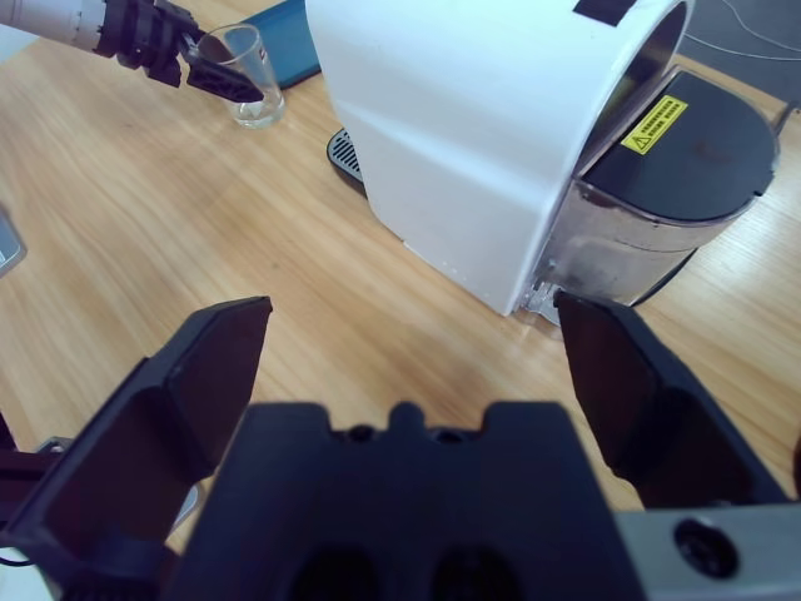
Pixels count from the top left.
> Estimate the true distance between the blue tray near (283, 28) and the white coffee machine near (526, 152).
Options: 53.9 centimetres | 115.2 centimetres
53.9 centimetres
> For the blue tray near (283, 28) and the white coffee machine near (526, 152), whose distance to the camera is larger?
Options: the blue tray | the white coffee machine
the blue tray
